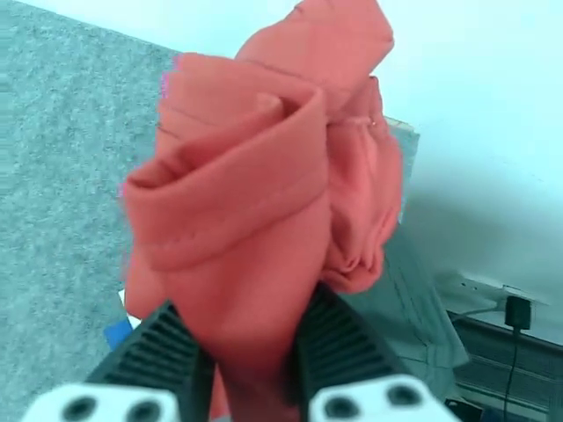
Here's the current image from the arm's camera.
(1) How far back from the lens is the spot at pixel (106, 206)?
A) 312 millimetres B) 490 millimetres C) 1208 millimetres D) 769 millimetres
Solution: A
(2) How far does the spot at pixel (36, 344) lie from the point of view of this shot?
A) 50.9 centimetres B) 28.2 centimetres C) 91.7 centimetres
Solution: B
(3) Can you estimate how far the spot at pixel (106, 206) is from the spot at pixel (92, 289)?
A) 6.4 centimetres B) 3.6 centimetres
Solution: A
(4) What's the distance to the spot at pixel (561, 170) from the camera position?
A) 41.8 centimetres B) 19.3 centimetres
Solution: A
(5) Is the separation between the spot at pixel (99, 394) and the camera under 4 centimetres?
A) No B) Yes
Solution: A
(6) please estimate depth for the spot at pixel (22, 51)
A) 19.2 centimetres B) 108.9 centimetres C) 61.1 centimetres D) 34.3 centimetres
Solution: D
